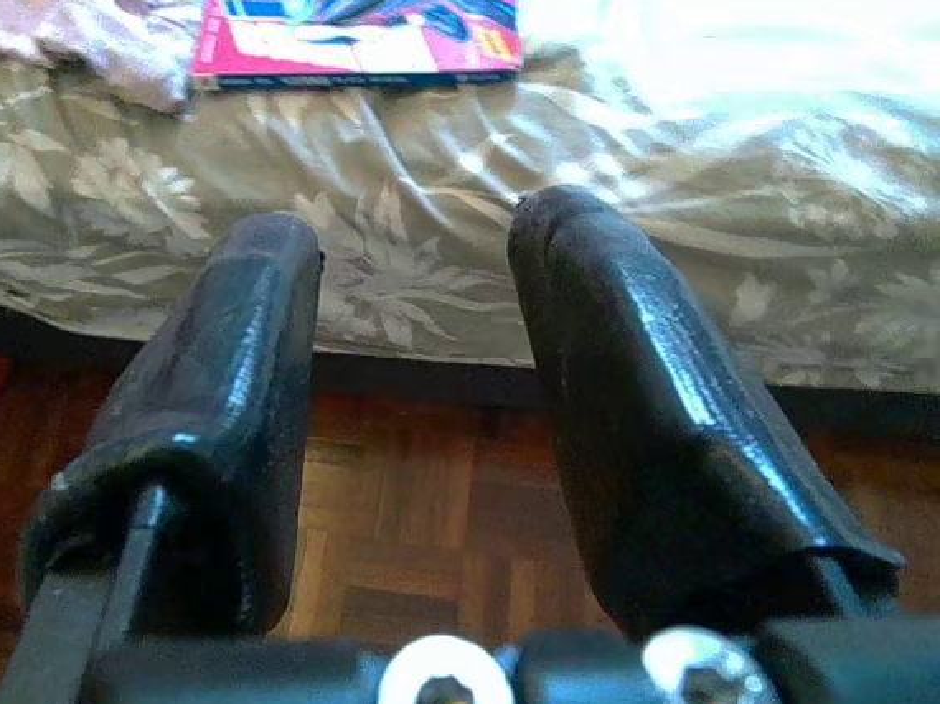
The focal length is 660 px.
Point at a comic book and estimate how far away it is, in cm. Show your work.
Position in the image: (361, 10)
Edge pixels: (203, 12), (517, 12)
Size in the image = 517 − 203 = 314 px
Physical size ≈ 20.8 cm
Depth = focal length × physical size / size in the image = 660 × 20.8 / 314 = 43.7 cm
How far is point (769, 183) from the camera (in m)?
0.39
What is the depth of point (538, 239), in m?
0.09
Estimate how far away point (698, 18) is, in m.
0.42
